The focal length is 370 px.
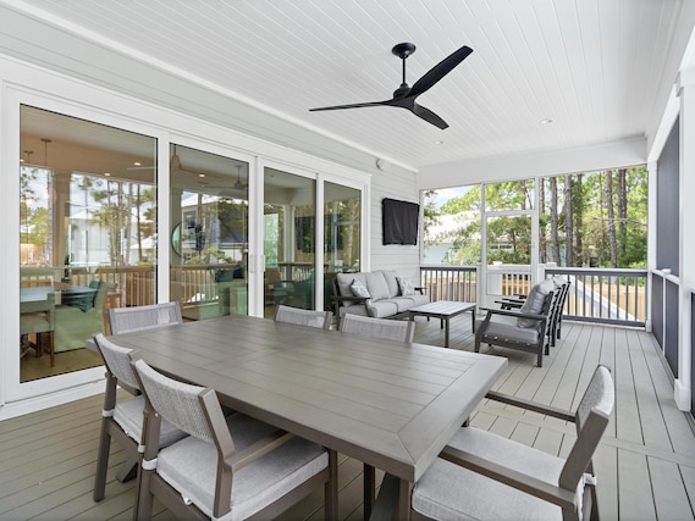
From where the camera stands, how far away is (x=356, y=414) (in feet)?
3.84

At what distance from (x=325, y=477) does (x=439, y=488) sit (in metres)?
0.45

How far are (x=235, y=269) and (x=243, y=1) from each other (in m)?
2.59

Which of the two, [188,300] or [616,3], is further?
[188,300]

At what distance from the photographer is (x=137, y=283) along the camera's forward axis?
338 cm

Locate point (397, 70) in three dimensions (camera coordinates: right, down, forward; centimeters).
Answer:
(48, -182, 352)

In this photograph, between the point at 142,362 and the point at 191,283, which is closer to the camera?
the point at 142,362

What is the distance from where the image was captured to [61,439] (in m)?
2.32

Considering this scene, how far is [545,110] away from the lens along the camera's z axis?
4592mm

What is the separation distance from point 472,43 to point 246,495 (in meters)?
3.50

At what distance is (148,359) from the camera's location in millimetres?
1731

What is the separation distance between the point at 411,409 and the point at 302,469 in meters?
0.46

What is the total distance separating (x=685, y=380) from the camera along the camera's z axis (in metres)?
2.87

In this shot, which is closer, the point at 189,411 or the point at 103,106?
the point at 189,411

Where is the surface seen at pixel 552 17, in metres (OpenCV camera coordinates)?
(1.54, -1.83, 2.79)

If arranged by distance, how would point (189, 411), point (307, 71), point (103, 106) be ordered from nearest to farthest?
point (189, 411)
point (103, 106)
point (307, 71)

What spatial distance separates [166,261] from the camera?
3.50 meters

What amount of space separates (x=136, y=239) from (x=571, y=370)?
14.5 ft

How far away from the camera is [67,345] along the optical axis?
300cm

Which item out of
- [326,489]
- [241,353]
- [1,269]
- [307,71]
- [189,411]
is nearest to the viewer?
[189,411]

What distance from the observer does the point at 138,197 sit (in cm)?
336

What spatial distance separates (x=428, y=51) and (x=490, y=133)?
2650 mm

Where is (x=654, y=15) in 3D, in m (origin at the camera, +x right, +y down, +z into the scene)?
(2.26, -1.81, 2.75)
